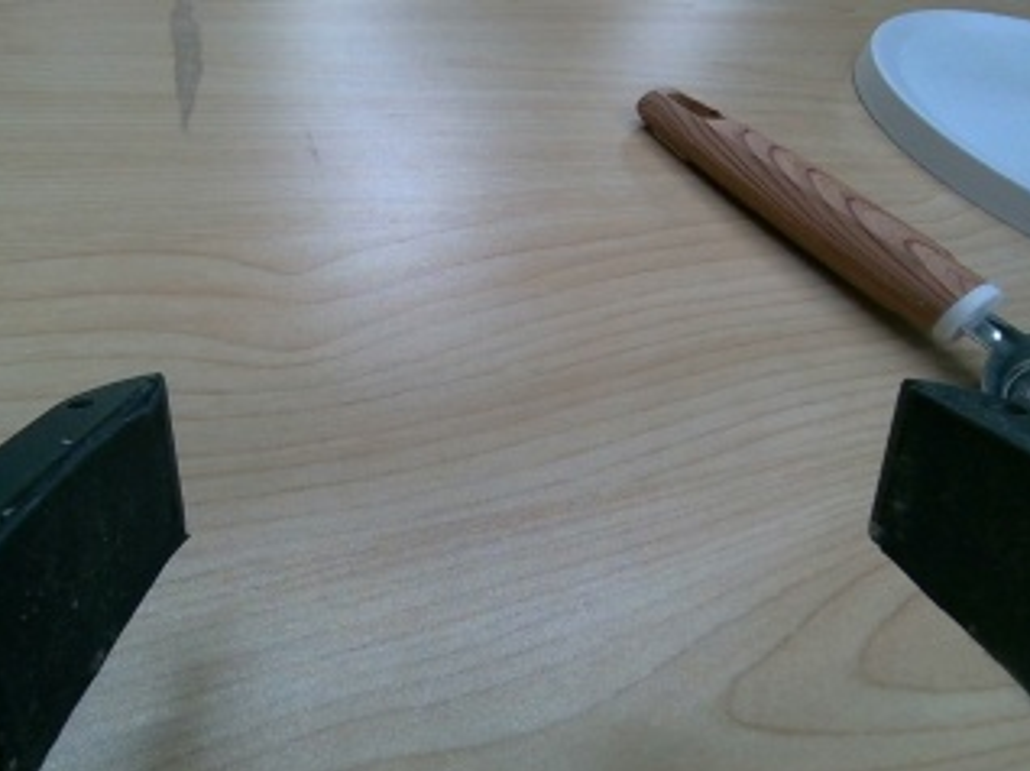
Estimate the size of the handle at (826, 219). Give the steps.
Actual span ≈ 12.1 cm
Endpoints: (643, 98), (977, 320)
Apparent span = sqrt((977 - 643)^2 + (320 - 98)^2) = 401 px
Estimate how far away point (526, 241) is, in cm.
18.9
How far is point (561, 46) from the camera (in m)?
0.272
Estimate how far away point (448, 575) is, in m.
0.124
